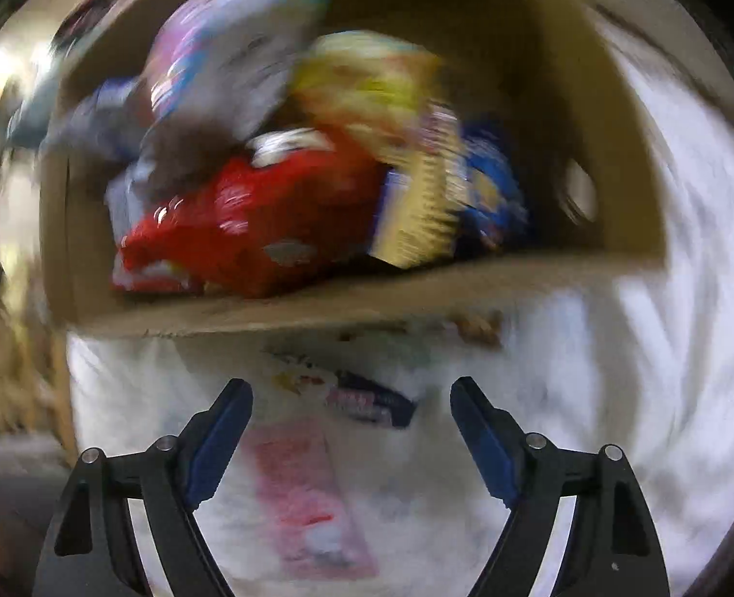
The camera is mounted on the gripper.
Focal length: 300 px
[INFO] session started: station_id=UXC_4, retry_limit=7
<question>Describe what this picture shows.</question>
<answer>A gripper's two jaws are open above a white surface with a few packets on it, next to a cardboard box holding colourful packets.</answer>
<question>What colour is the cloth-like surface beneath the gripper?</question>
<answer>White</answer>
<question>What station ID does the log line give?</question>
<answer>UXC_4</answer>
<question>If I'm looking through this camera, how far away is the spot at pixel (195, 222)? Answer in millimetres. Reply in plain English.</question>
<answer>Around 91 mm.</answer>
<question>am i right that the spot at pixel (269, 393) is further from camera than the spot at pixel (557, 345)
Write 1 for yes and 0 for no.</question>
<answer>1</answer>
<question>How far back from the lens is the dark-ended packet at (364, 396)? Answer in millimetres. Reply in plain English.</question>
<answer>Looks like 148 mm.</answer>
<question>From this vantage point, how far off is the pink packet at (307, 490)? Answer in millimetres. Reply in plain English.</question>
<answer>143 mm, roughly.</answer>
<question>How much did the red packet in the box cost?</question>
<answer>The photo can't tell us what it cost.</answer>
